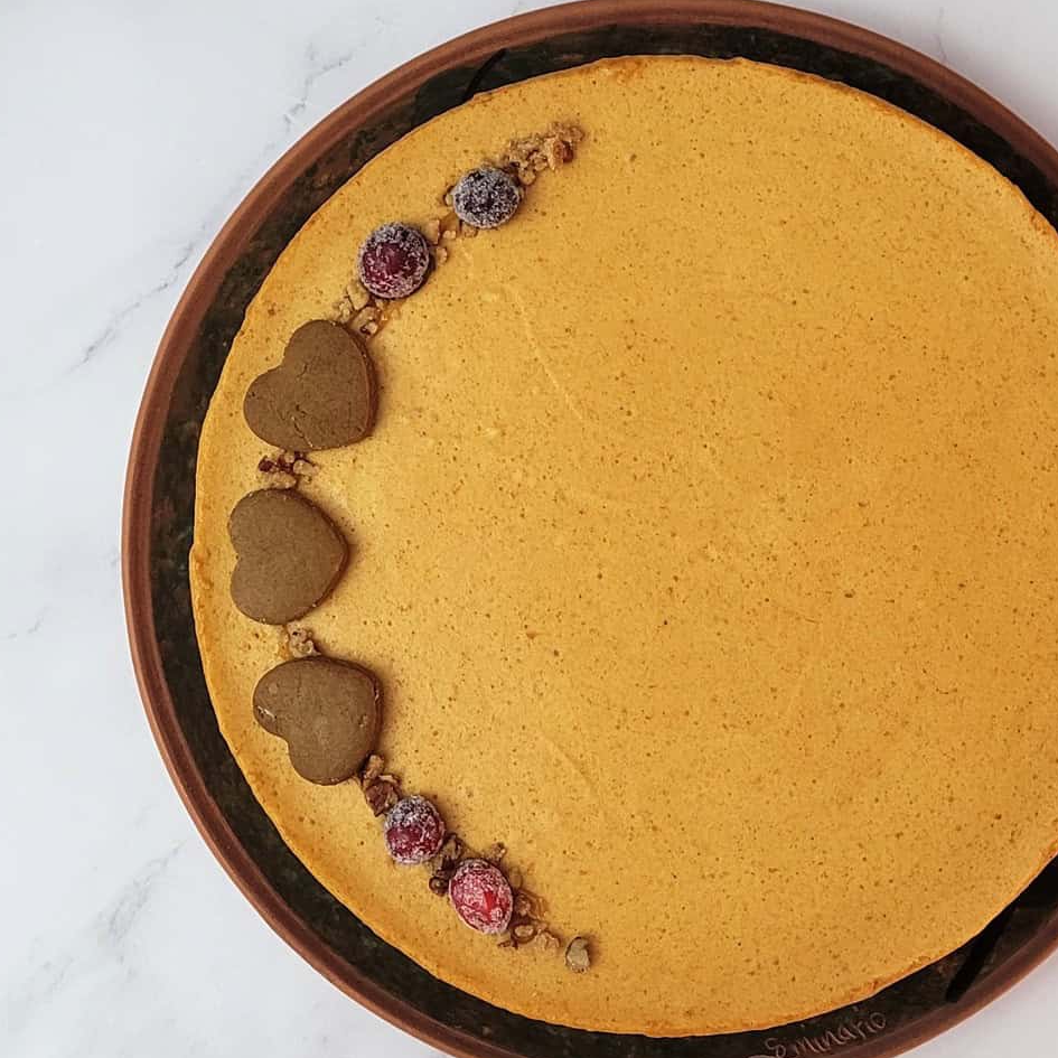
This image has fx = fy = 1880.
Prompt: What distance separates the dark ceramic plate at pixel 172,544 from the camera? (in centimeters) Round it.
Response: Depth: 49 cm.

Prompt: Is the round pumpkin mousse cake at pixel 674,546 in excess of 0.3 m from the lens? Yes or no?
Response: Yes.

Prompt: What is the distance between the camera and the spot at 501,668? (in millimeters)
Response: 471 mm from the camera.

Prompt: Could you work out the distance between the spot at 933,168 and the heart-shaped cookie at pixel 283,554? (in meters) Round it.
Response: approx 0.19 m

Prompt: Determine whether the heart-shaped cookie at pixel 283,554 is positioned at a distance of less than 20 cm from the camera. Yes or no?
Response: No.

